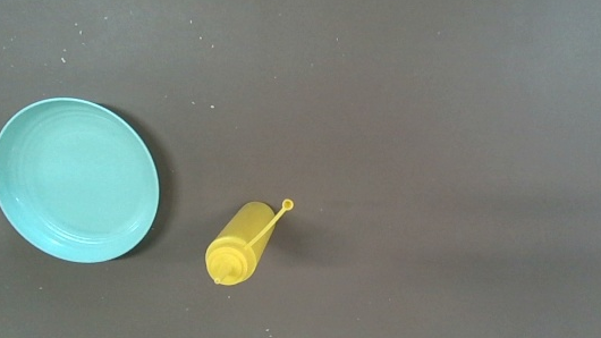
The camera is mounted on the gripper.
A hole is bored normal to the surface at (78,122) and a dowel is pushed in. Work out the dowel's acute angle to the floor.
about 77 degrees
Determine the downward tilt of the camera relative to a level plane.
about 79 degrees
